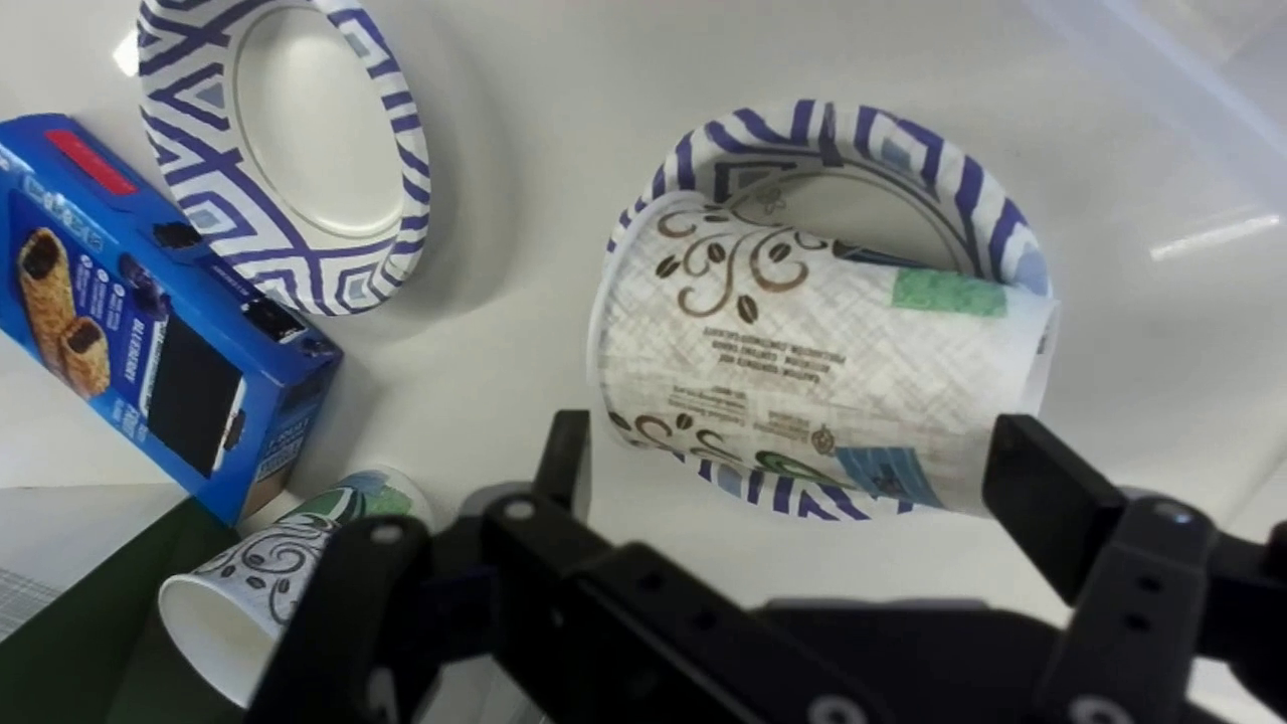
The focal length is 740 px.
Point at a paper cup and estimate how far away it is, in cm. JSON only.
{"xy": [804, 353], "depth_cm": 18.5}
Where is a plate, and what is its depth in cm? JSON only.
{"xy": [989, 217], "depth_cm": 20.5}
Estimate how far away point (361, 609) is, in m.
0.092
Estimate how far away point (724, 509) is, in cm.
34.3
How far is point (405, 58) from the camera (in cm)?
29.7
